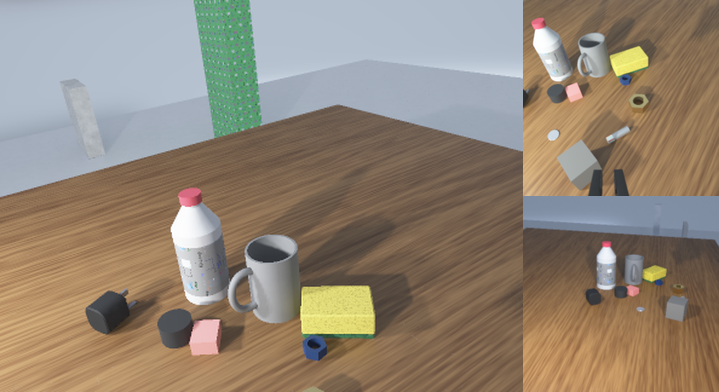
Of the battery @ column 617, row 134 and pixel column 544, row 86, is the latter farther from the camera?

yes

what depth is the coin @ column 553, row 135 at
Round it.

0.40m

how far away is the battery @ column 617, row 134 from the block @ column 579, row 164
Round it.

0.10m

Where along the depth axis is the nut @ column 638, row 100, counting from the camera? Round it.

0.43m

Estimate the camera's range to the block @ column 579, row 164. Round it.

0.30m

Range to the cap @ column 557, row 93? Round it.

0.45m

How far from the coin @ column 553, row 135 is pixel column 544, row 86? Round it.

0.17m

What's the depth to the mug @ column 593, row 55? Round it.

0.46m

